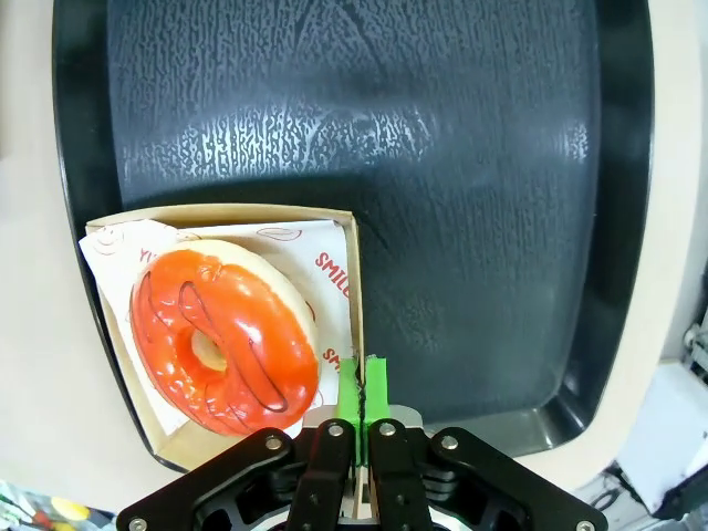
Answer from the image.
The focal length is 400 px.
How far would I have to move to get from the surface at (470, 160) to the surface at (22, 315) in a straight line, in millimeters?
295 mm.
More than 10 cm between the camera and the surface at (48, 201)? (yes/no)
Yes.
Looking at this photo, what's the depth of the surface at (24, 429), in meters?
0.247 m.
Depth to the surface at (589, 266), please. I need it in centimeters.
20.5 cm.
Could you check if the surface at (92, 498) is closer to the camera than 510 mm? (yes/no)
Yes.
